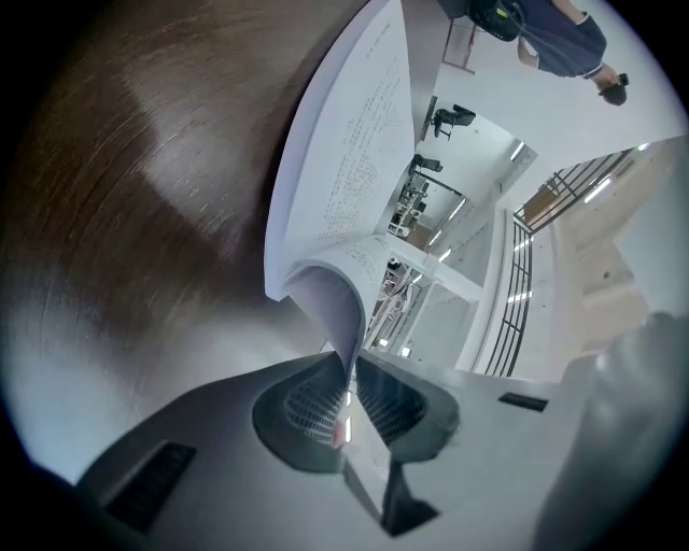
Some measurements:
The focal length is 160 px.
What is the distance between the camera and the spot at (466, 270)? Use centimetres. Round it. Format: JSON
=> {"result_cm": 321}
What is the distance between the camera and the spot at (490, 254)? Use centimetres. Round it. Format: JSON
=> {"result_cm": 236}
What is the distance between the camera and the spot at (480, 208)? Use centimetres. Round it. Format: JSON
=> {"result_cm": 376}
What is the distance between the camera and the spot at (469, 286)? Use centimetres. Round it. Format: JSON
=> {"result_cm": 217}
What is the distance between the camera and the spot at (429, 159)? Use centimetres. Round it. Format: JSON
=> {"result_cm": 336}
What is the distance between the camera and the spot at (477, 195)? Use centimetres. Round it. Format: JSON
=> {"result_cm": 374}
